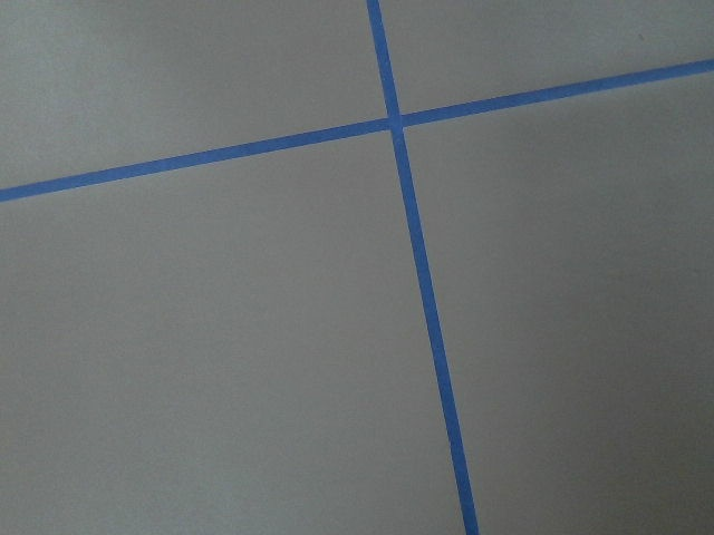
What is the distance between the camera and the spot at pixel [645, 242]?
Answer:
Roughly 40.1 cm from the viewpoint.
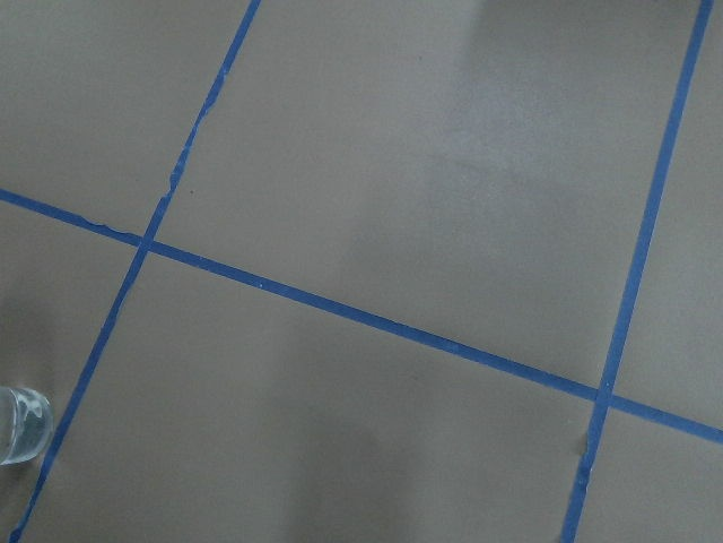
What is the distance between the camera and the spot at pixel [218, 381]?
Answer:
Roughly 42.9 cm from the viewpoint.
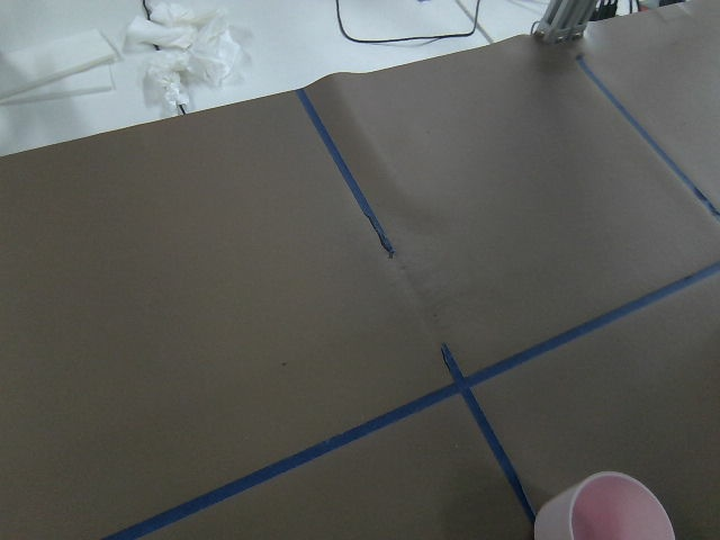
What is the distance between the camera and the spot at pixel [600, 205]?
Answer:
Roughly 59.9 cm from the viewpoint.
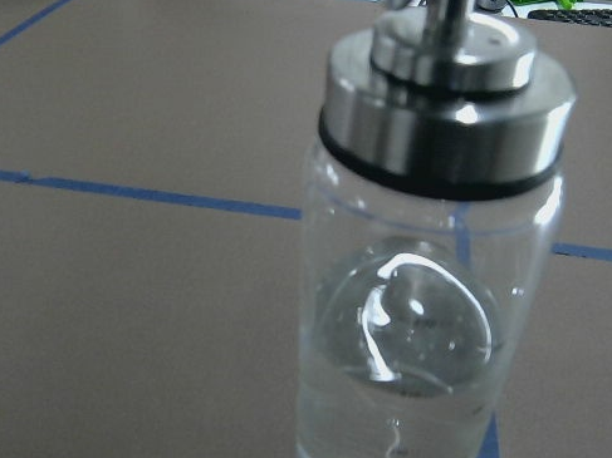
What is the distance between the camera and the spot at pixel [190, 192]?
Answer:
Roughly 35.4 cm from the viewpoint.
